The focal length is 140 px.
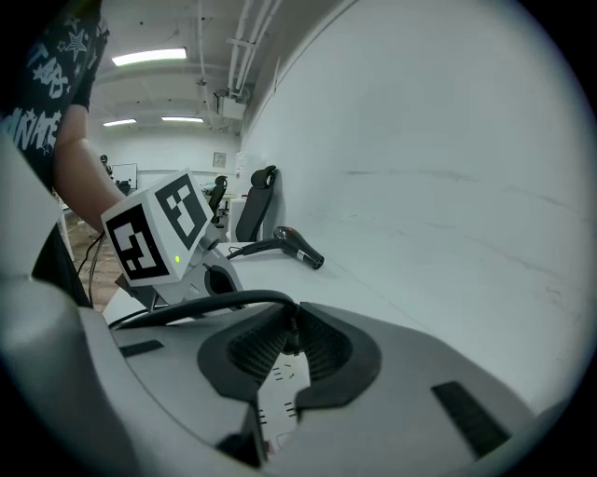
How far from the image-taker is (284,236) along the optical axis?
483mm

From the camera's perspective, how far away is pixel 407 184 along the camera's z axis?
266 millimetres

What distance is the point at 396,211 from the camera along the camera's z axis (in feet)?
0.958

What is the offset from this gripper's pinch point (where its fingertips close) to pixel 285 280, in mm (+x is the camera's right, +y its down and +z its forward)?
(-22, 62, 235)

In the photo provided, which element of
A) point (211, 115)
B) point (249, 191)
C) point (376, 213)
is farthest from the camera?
point (211, 115)

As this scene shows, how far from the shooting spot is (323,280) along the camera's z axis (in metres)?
0.363

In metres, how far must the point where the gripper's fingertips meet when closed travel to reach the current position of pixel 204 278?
0.100

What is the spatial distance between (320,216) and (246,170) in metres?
1.109

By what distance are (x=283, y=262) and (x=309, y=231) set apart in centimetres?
23.4

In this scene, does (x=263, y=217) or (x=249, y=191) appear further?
(x=249, y=191)

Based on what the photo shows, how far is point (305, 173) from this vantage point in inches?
25.78

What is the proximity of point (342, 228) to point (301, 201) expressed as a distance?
30.6 cm

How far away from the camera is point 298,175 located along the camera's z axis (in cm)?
72.0

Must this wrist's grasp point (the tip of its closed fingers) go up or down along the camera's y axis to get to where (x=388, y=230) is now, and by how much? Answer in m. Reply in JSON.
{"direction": "up", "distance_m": 0.064}

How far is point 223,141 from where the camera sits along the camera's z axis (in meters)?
3.926

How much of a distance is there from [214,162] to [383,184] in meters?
5.280

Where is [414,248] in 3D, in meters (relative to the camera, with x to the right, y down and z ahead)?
(0.254, 0.029, 0.255)

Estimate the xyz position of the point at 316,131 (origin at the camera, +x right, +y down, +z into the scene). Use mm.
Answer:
(88, -480, 567)

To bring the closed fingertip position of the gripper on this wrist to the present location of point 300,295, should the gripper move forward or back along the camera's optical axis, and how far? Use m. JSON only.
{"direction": "forward", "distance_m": 0.189}

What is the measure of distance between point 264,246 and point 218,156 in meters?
5.118

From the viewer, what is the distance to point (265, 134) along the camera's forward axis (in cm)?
140.5

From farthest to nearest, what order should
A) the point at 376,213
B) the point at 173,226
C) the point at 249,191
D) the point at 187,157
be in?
the point at 187,157 > the point at 249,191 > the point at 376,213 > the point at 173,226

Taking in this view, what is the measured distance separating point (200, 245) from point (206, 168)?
17.369 ft

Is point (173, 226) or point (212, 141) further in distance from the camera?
point (212, 141)

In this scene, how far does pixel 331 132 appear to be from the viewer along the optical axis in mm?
482

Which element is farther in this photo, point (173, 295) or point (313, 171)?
point (313, 171)

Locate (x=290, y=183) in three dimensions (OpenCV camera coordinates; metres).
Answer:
(-0.041, -0.300, 0.800)
